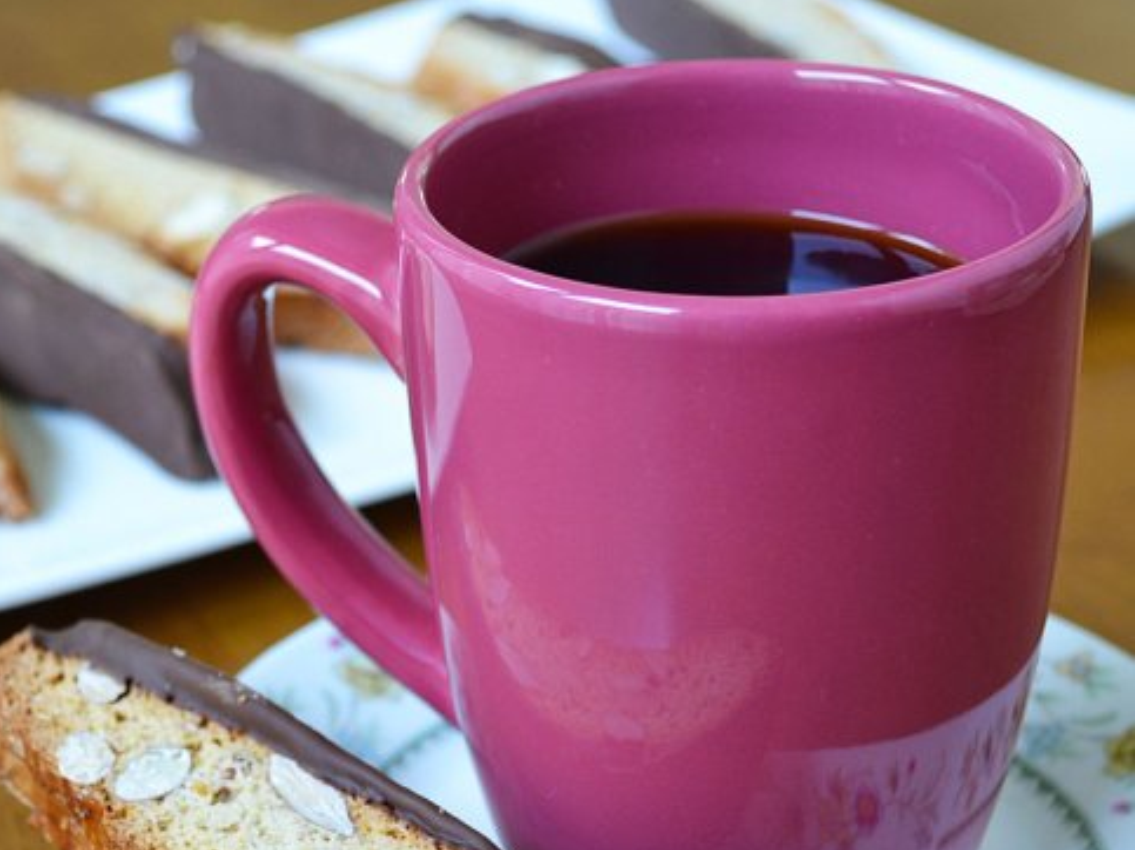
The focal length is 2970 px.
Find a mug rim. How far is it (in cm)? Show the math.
Position in the image: (762, 304)
Opposite edges: (395, 196), (1086, 200)
Apparent size = √((1086 - 395)² + (200 - 196)²) = 691 px
Real size ≈ 8.2 cm
Distance = focal length · real size / apparent size = 2970 · 8.2 / 691 = 35.2 cm
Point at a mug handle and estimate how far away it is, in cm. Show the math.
Position in the image: (278, 444)
Opposite edges: (259, 210), (447, 717)
Apparent size = √((447 - 259)² + (717 - 210)²) = 541 px
Real size ≈ 7.6 cm
Distance = focal length · real size / apparent size = 2970 · 7.6 / 541 = 41.7 cm
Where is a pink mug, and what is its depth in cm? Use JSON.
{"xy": [701, 491], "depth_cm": 35.1}
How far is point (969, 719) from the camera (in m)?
0.378
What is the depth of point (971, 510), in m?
0.356
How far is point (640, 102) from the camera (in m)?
0.400
